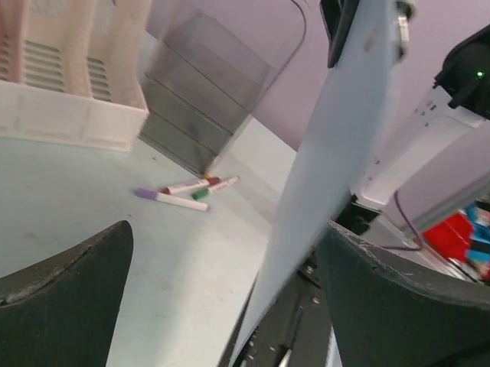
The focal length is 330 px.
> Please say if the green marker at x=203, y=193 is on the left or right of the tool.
Left
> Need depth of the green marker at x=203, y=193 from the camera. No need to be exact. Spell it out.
Five hundred sixty millimetres
